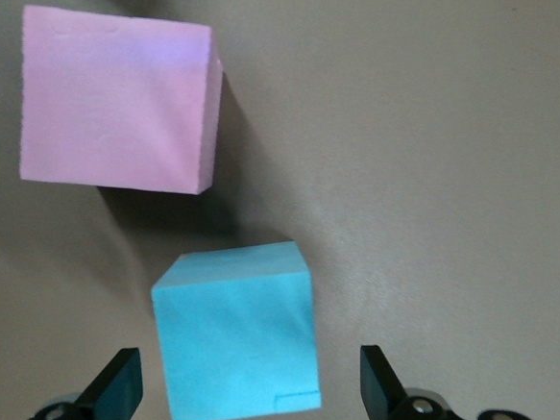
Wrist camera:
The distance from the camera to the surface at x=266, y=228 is 7.8 in.
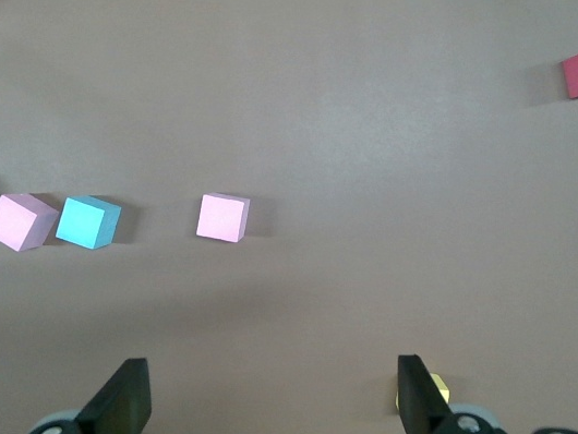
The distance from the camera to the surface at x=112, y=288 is 27.1 in.
